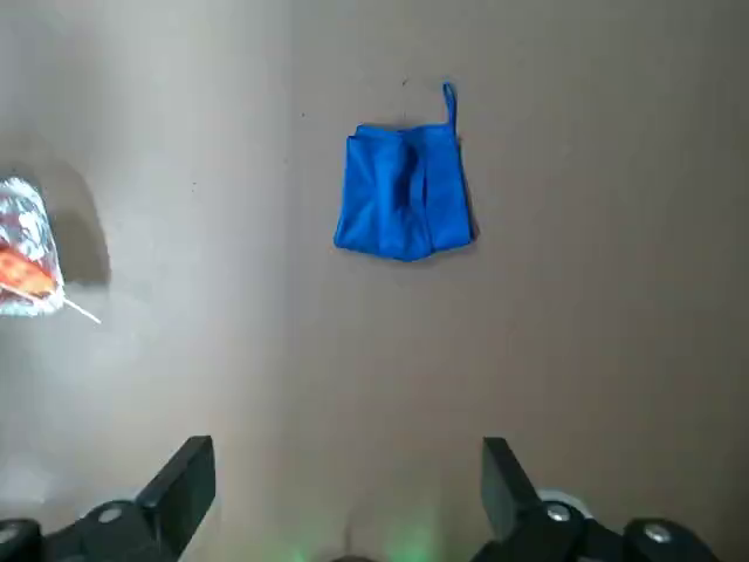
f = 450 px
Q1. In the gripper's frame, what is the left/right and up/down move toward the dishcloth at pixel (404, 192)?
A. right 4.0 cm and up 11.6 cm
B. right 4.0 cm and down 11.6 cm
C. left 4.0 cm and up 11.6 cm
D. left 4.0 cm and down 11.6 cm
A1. A.

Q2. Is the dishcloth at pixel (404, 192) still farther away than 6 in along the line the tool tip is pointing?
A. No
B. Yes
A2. B.

